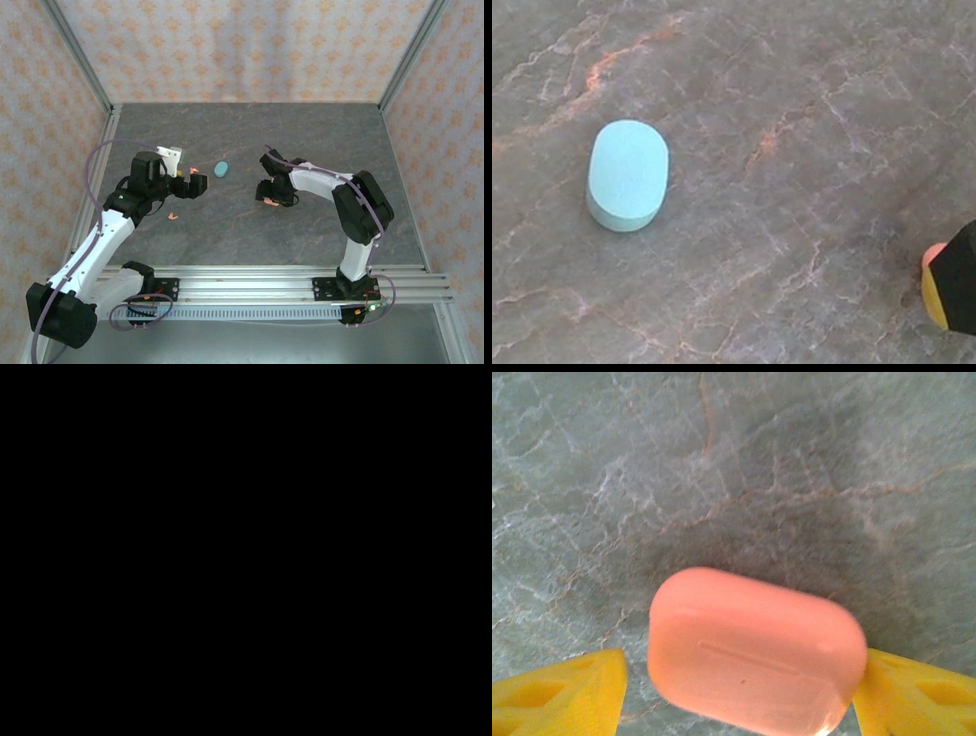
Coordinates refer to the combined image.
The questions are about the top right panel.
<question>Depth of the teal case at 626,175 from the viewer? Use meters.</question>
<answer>0.303 m, roughly.</answer>
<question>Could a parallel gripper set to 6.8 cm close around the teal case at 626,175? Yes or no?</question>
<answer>Yes.</answer>
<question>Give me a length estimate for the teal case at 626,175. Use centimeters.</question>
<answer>Estimated 6.1 cm.</answer>
